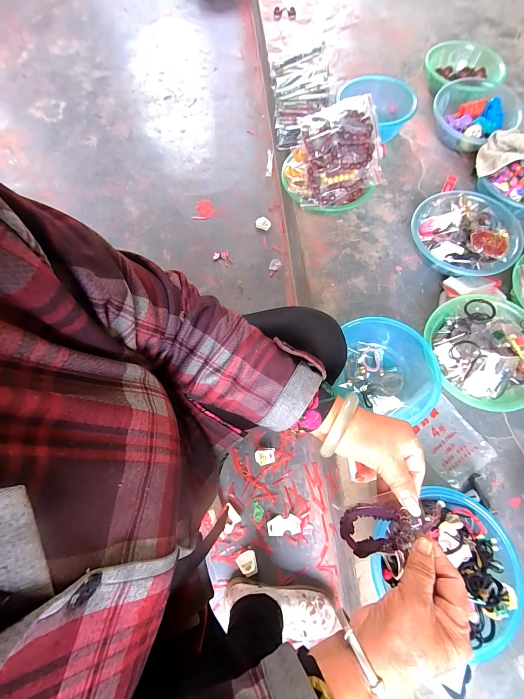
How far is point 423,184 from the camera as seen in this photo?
798 millimetres

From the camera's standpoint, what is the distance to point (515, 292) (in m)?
0.596

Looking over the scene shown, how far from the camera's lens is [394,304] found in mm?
670

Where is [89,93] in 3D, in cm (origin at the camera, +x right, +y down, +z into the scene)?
(-75.7, -112.1, 134.8)

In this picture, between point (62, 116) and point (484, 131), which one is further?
point (62, 116)

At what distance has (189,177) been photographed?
114.6cm

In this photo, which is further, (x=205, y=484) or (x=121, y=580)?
(x=205, y=484)

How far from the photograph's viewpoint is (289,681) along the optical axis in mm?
206

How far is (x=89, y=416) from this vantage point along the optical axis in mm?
178

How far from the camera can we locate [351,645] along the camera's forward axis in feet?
0.704

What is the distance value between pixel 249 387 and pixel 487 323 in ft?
1.794

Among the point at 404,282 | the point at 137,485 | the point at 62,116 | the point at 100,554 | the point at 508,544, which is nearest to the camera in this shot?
the point at 100,554

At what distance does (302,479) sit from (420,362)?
39.9cm

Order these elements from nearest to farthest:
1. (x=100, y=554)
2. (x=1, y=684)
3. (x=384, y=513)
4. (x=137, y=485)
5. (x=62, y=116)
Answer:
(x=1, y=684), (x=100, y=554), (x=137, y=485), (x=384, y=513), (x=62, y=116)

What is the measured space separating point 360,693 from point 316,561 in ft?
1.698

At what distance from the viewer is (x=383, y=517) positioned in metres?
0.281

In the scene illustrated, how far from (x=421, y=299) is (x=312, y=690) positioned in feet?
2.261

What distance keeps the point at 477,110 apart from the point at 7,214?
45.11 inches

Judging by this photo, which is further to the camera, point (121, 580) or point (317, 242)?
point (317, 242)

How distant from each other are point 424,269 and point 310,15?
3.450ft

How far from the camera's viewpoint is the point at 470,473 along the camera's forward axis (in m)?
0.528

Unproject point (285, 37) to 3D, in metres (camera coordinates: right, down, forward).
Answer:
(0.088, -1.094, 1.058)

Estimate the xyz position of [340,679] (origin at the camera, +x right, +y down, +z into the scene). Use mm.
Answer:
(59, 243, 200)
